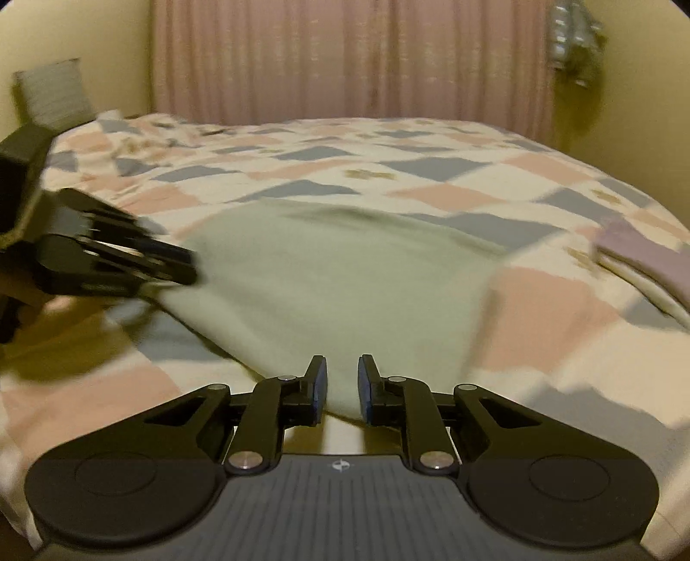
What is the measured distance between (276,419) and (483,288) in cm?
16.9

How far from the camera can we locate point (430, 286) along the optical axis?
0.672ft

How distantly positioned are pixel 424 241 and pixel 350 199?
19.4 cm

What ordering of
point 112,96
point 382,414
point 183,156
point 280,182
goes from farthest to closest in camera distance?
point 112,96, point 183,156, point 280,182, point 382,414

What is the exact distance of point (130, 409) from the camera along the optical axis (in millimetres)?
139

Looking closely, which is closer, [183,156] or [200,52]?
[183,156]

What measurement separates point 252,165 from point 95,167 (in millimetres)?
444

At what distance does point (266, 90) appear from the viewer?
1.643m

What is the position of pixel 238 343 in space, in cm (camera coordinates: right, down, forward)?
(-6.2, 3.0, 18.2)

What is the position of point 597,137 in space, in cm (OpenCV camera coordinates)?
(165.3, -100.9, 140.8)

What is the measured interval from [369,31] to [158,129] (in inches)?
51.94

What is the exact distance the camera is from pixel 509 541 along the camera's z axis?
3.3cm

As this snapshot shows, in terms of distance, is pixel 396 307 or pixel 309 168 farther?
pixel 309 168

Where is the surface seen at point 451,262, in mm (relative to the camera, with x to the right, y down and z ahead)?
(76, -22, 217)

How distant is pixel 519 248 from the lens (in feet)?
0.920

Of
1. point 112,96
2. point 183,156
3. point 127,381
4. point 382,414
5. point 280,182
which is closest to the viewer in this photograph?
point 382,414

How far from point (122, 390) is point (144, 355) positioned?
0.112ft

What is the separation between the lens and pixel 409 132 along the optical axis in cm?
99.8

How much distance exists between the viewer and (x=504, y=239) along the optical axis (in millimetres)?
298

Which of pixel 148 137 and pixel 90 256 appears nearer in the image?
pixel 90 256

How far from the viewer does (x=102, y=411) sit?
135 millimetres

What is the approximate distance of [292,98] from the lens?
167.2 centimetres

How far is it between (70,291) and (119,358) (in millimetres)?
56
